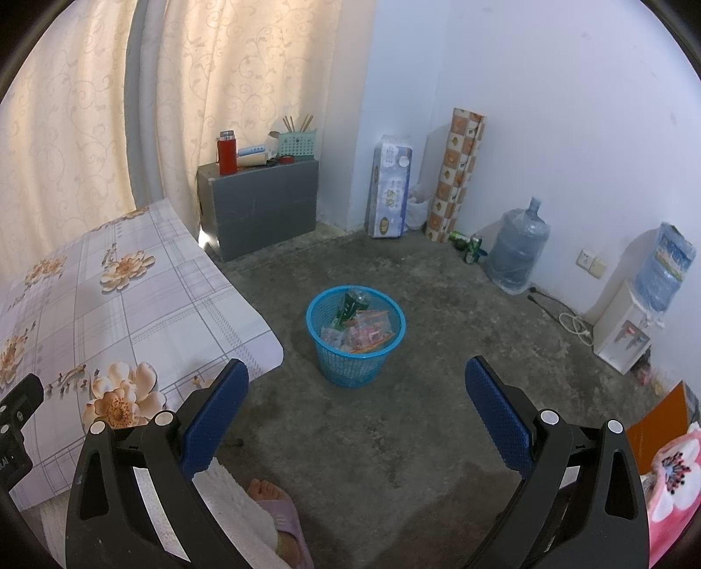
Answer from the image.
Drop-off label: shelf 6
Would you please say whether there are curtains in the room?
Yes, there are.
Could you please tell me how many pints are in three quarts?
Six pints
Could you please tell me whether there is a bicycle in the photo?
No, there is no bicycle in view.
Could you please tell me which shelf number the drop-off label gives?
Shelf 6
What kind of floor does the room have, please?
The room has a bare, dark grey concrete floor.
I'd like the distance from the camera to the spot at (381, 308). [mm]
around 740 mm
